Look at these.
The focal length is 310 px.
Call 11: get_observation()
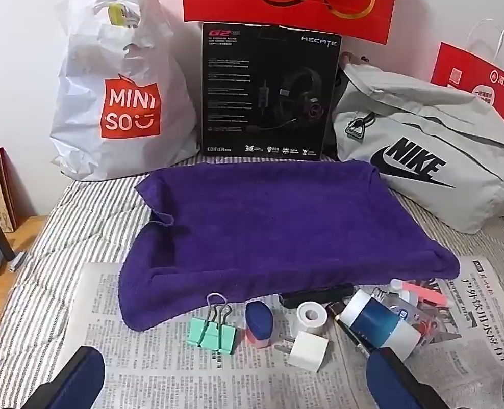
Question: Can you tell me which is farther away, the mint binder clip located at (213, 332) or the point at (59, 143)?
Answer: The point at (59, 143)

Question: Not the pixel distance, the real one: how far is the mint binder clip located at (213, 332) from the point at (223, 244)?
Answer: 126 mm

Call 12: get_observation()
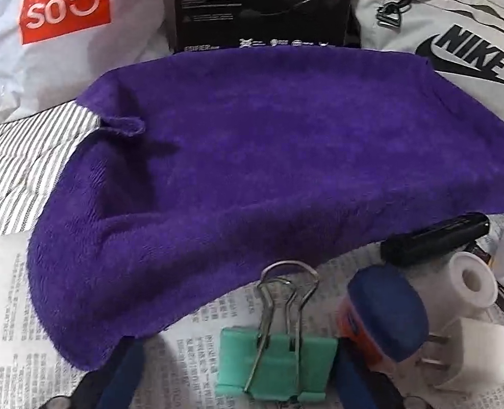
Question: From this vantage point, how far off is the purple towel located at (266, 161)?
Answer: 192 mm

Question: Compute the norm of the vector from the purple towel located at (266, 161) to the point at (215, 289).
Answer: 94 mm

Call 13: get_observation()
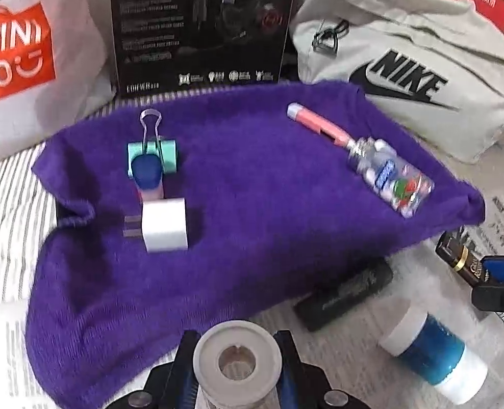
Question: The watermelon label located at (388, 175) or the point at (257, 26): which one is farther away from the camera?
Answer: The point at (257, 26)

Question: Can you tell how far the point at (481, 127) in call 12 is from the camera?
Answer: 241 mm

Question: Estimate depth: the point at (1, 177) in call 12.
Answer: 199 mm

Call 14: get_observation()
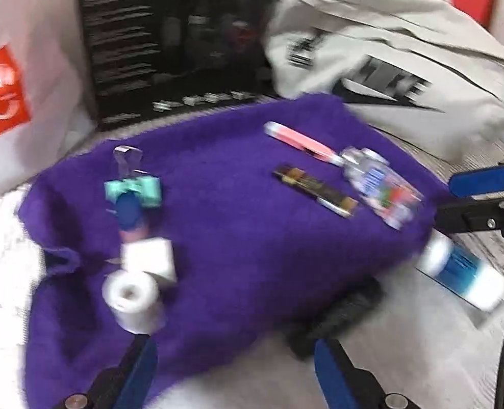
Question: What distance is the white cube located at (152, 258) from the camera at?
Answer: 189 mm

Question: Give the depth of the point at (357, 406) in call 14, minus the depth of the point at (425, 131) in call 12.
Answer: -176 mm

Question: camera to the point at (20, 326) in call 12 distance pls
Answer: 110 mm

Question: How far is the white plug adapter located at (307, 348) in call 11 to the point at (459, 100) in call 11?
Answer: 456 mm

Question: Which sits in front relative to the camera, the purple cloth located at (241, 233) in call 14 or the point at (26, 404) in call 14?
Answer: The point at (26, 404) in call 14

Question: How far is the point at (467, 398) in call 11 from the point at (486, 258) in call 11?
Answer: 240 mm

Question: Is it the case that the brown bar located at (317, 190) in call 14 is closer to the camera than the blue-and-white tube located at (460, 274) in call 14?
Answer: No

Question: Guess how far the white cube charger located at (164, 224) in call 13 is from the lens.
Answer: 192 mm

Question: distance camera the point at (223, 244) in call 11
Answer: 366 mm

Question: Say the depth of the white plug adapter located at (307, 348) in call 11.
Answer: 242 mm

